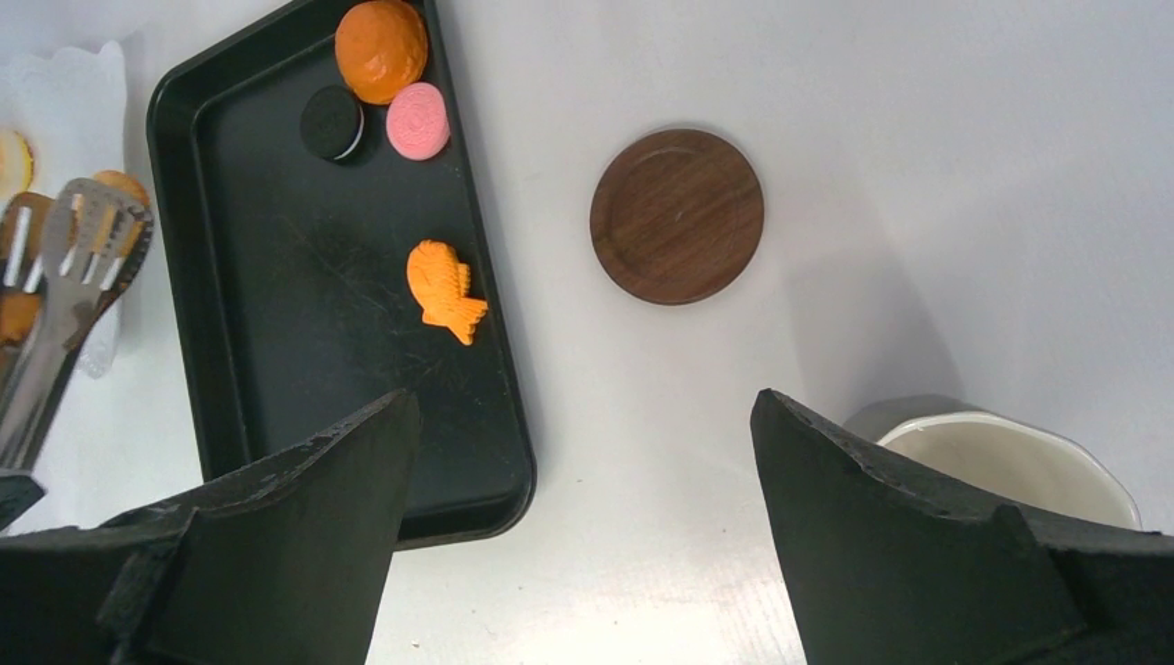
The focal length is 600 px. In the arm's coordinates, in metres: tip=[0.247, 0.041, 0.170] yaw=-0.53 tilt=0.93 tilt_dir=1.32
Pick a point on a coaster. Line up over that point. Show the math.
Coaster: at (677, 215)
Going straight down, the gripper lands at: (697, 361)
Error right in the image ≈ -0.010 m
Error up in the image ≈ 0.074 m
Image right, in the arm's axes = (cos(yaw), sin(yaw)) = (cos(-0.53), sin(-0.53)) = (0.863, -0.506)
Image up, in the arm's axes = (-sin(yaw), cos(yaw)) = (0.506, 0.863)
Move = error right × image right + error up × image up = -0.010 × (0.863, -0.506) + 0.074 × (0.506, 0.863) = (0.029, 0.069) m
New position = tip + move = (0.247, 0.041) + (0.029, 0.069) = (0.276, 0.110) m
Length of the move = √(0.029² + 0.069²) = 0.075 m
Lined up before the move (within 0.02 m)? 0.075 ≥ 0.02, so no
